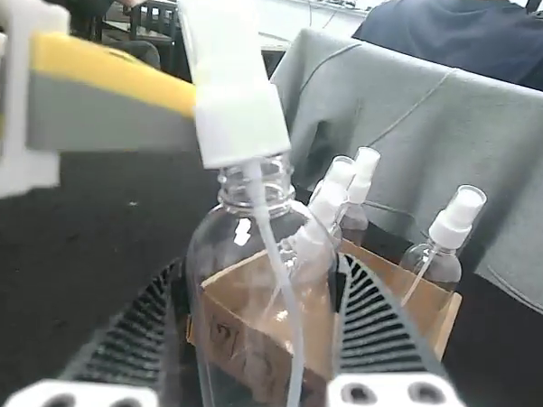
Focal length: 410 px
What depth does the camera see the spot at <397, 224> at?
=> roughly 65.3 cm
Find the real distance, not the image one, between the spot at <331, 5> and the spot at <189, 265>.
=> roughly 235.9 cm
Check: the spot at <314, 166> nearer than 30 cm to camera? Return a boolean.
=> false
Please report how much more distance separates the camera from the spot at <331, 5> than from the spot at <83, 197>.
=> roughly 176.6 cm
Please tell me the depth of the spot at <211, 328> as seen from the camera.
=> roughly 11.5 cm
Judging by depth only, is the spot at <252, 129> nearer to the viewer than the spot at <189, 265>? Return a boolean.
=> true
I want to know how far the spot at <252, 129> is from the spot at <397, 224>.
=> roughly 59.5 cm
Can you measure the spot at <314, 166> to the spot at <211, 328>?
=> roughly 58.9 cm
